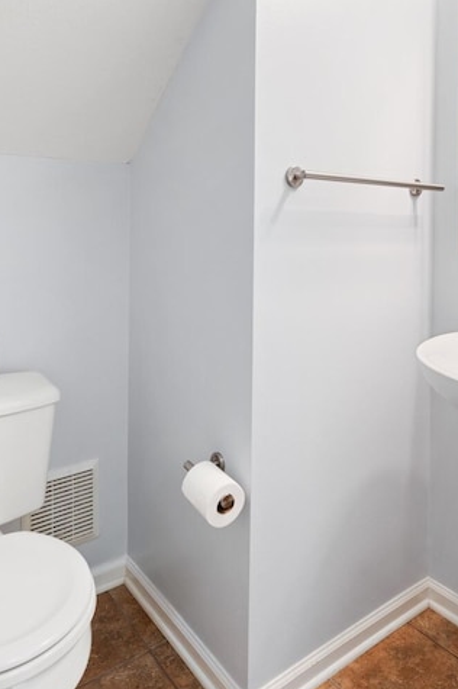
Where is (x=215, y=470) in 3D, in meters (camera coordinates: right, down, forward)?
(-0.02, 0.27, 1.39)

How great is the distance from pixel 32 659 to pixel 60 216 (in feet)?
3.57

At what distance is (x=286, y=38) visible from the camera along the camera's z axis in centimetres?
119

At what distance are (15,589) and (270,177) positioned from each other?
38.2 inches

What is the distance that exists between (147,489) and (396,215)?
111cm

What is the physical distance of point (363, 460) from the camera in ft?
5.28

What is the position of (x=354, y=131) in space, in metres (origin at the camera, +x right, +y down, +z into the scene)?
(0.32, -0.54, 1.37)

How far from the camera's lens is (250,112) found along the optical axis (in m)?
1.18

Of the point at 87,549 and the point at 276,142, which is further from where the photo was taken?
the point at 87,549

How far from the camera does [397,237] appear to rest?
5.09 feet

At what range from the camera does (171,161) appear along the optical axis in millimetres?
1528

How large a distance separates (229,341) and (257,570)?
0.52 meters

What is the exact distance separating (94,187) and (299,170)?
0.76 metres

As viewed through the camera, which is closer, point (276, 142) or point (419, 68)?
point (276, 142)

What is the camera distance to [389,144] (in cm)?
147

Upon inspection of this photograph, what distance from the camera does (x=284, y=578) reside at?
1491 mm

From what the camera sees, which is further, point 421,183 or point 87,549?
point 87,549

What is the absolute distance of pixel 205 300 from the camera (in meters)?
1.45

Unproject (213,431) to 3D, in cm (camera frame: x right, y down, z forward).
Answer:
(-3, 20, 148)

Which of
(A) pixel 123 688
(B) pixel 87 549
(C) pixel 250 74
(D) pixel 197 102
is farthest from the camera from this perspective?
(B) pixel 87 549

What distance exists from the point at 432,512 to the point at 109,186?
4.65 feet

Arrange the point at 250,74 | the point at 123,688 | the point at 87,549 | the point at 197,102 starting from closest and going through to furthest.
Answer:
the point at 250,74 < the point at 197,102 < the point at 123,688 < the point at 87,549

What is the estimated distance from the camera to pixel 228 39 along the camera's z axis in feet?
4.03
